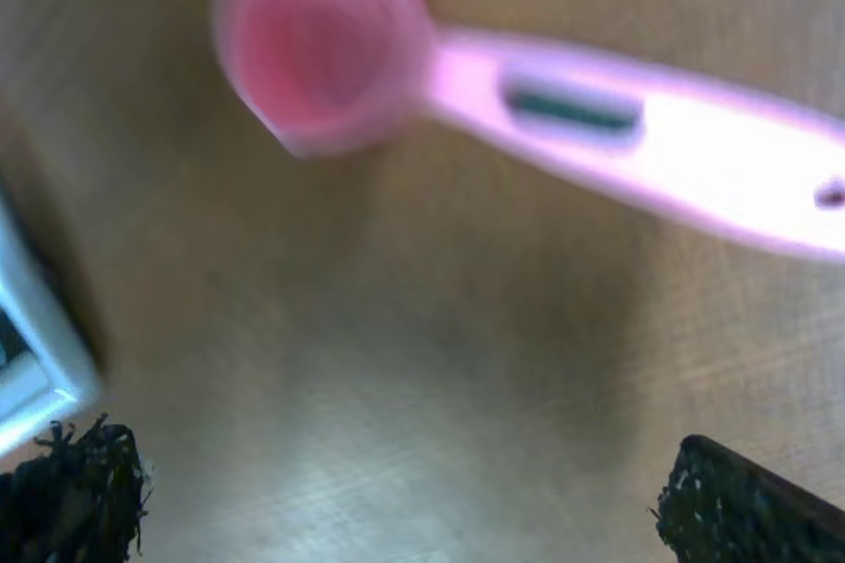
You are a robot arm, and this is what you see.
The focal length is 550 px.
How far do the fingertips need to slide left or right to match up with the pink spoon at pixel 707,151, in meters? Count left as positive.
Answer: -0.054
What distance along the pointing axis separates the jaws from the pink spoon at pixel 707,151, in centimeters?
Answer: 2.7
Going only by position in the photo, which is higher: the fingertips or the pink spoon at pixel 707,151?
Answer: the pink spoon at pixel 707,151
